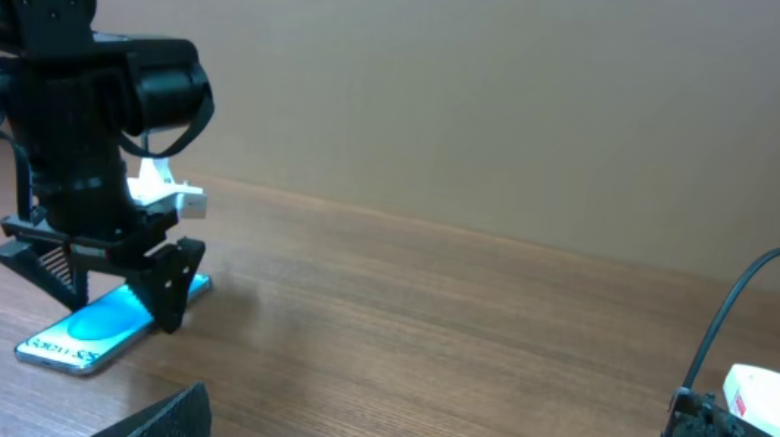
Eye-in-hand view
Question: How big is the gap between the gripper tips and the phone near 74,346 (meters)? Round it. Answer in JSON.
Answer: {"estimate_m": 0.38}

